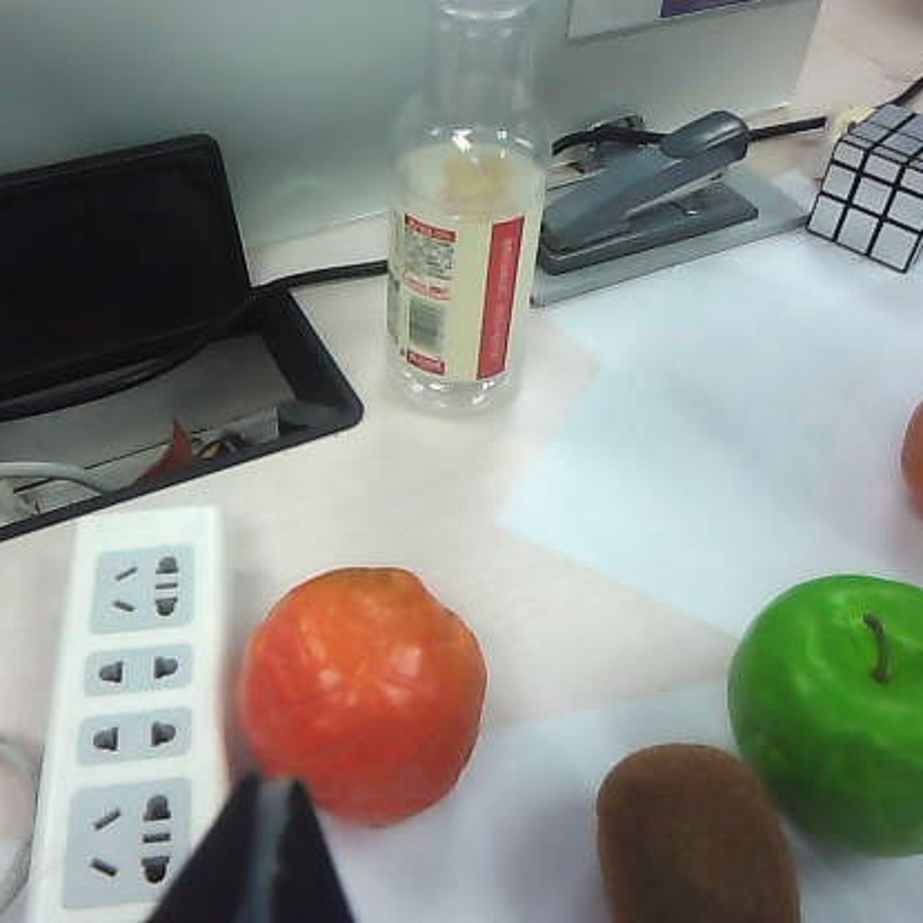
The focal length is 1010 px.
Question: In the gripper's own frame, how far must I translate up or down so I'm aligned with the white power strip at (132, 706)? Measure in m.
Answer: 0.161 down

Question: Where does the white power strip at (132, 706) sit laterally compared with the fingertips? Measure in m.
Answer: 0.067 left

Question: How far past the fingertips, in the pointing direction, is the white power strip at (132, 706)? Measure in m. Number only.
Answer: 0.165

